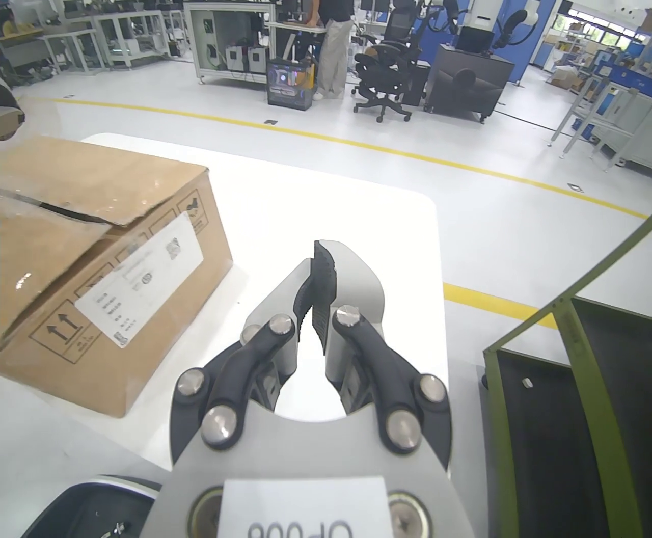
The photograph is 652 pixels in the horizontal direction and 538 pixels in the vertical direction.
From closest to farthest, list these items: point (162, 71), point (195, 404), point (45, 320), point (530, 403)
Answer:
point (195, 404), point (45, 320), point (530, 403), point (162, 71)

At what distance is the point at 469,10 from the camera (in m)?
2.298

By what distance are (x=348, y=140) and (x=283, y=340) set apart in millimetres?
2478

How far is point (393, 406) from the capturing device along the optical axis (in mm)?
61

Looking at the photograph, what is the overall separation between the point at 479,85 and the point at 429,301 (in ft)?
11.222

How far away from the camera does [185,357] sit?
293mm

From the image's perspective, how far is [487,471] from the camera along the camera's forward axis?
2.287ft

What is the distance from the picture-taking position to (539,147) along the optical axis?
2.534 m

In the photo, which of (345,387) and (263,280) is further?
(263,280)

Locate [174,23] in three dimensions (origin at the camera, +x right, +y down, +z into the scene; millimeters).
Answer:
(-2475, -4197, 3984)

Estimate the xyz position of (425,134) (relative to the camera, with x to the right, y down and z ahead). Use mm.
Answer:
(1152, -1325, 2488)

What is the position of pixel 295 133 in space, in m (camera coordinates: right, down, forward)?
(-0.193, -1.201, 2.293)

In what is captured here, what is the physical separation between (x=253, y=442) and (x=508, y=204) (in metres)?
2.270

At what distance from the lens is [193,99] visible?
275.8 cm

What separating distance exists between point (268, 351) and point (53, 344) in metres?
0.200

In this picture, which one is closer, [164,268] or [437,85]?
[164,268]

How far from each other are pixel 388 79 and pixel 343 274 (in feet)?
10.602

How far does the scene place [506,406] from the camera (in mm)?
694

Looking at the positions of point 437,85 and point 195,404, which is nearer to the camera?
point 195,404

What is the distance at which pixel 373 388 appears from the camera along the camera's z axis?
67 mm

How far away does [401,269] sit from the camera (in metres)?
0.404

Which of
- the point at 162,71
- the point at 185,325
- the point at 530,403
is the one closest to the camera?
the point at 185,325

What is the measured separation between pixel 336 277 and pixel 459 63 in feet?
11.840
